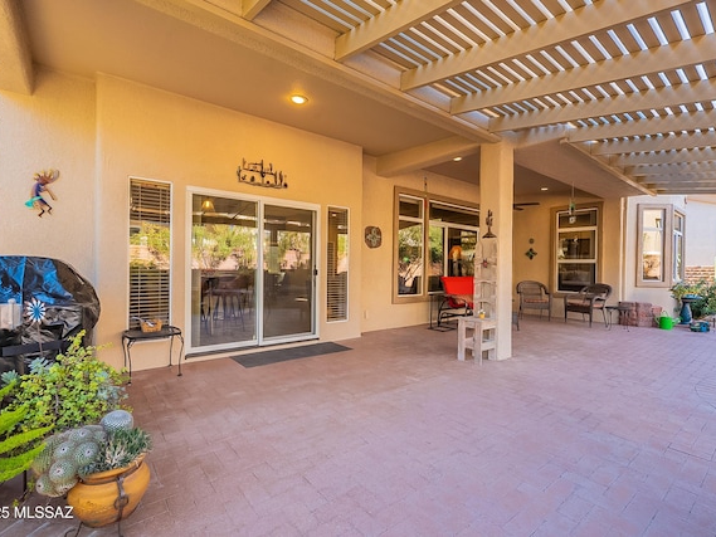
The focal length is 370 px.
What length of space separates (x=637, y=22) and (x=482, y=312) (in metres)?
3.40

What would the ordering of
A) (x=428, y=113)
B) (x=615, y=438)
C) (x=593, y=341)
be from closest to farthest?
(x=615, y=438)
(x=428, y=113)
(x=593, y=341)

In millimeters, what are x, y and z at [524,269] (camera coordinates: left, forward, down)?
(-4580, 10131, 37)

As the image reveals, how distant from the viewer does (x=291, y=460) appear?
237cm

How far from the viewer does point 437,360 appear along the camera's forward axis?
16.0ft

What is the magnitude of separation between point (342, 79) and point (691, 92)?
10.8 feet

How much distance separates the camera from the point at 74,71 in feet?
13.2

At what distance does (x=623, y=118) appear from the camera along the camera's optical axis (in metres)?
4.36

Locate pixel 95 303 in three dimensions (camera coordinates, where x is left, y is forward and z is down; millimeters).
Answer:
(2118, 3052, 285)

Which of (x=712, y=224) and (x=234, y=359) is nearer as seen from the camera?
(x=234, y=359)

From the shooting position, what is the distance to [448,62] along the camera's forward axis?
3.47m

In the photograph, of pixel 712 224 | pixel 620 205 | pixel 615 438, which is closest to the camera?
pixel 615 438

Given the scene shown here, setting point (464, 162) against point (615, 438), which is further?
point (464, 162)

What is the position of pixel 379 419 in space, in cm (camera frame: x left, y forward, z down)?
(-18, 300, 122)

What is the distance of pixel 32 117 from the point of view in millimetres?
3947

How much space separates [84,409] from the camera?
6.38ft

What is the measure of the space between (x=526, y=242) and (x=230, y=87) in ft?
28.1

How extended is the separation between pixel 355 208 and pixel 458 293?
9.47 feet

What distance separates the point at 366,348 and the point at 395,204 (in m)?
3.08

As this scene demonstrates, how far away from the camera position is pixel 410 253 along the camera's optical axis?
7.61 meters

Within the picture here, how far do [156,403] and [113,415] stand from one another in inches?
64.3

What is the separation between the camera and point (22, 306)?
2.42 metres

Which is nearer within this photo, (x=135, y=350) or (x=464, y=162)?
(x=135, y=350)
